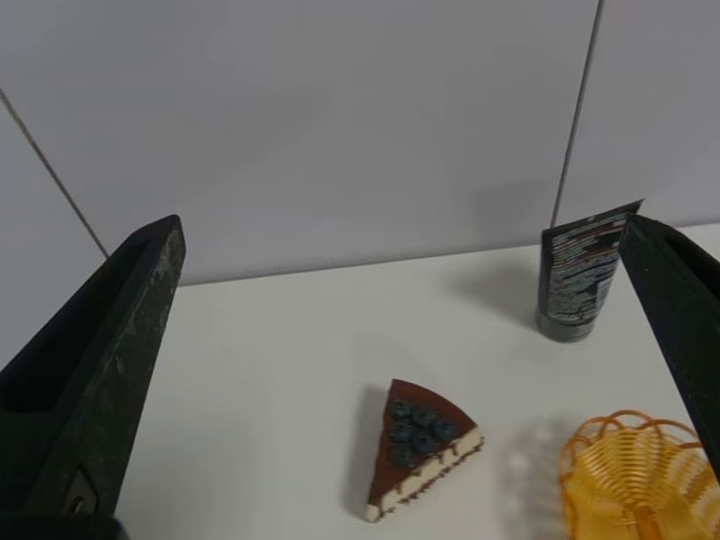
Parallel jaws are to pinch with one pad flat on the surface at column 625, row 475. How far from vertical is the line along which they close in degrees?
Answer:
36°.
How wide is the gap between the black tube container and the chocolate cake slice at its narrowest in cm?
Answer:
11.1 centimetres.
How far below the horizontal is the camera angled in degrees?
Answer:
52°.
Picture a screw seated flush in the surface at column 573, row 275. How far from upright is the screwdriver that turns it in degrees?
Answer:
81°.
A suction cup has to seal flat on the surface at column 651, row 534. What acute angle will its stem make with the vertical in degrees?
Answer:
2°.
